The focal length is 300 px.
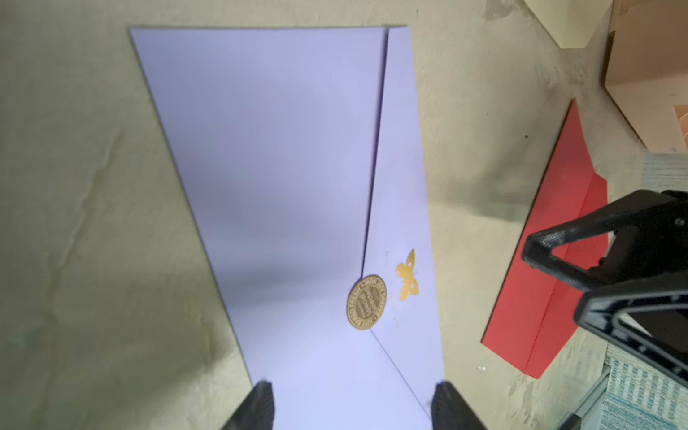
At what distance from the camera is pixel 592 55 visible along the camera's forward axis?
11.11 inches

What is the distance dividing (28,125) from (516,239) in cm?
26.8

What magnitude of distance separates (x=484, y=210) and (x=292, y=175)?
0.14 metres

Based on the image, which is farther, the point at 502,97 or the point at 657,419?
the point at 657,419

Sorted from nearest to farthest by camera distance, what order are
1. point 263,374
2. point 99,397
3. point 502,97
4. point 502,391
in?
point 99,397, point 263,374, point 502,97, point 502,391

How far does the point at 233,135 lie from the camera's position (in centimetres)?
10.0

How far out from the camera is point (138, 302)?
0.295ft

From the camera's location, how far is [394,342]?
16.0 cm

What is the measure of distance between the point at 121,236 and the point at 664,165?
752 millimetres

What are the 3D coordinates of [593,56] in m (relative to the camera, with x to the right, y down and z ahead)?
(0.241, -0.142, 0.284)

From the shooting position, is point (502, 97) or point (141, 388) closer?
point (141, 388)

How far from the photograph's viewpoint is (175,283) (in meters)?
0.10

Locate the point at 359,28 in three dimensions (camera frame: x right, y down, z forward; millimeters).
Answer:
(6, -70, 123)

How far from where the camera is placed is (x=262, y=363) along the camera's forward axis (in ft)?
0.38

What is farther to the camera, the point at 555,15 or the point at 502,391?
the point at 502,391

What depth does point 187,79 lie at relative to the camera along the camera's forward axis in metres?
0.09

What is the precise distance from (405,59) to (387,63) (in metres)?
0.01

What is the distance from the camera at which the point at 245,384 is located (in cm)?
11.2

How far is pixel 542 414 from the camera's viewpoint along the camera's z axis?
33.3 cm

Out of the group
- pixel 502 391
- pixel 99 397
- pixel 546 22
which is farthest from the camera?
pixel 502 391

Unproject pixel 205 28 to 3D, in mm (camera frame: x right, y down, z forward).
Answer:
(-41, -52, 93)

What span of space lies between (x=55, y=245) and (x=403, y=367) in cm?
15.8

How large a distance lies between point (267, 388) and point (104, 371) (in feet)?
0.15
